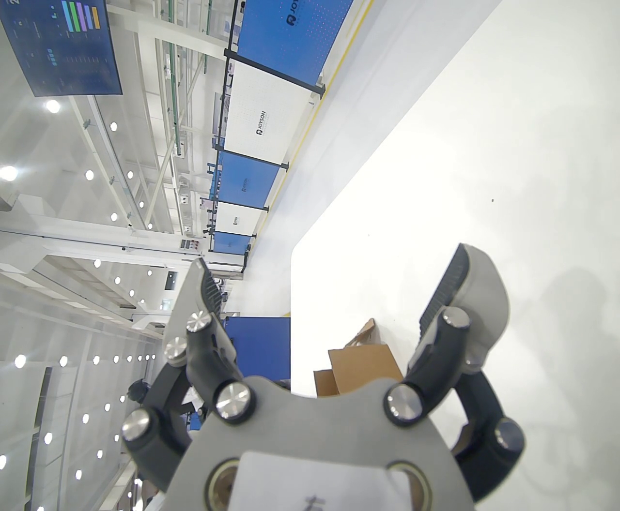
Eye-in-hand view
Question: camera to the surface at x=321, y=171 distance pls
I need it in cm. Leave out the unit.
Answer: 281.7

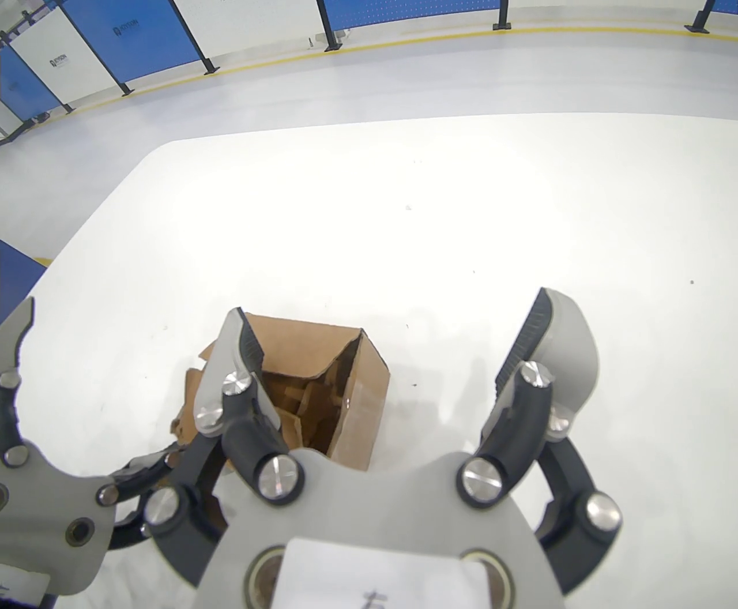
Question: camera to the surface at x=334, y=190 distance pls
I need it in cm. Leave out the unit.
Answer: 34.0

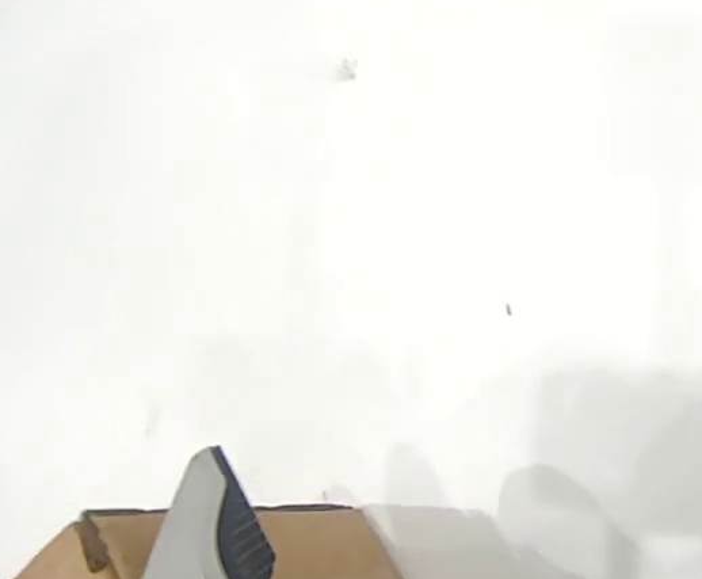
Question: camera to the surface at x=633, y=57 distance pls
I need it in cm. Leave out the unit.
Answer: 18.5

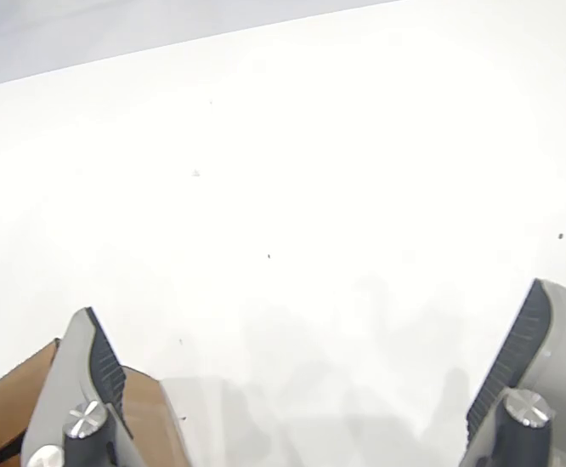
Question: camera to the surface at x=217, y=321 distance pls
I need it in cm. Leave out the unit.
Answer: 25.3

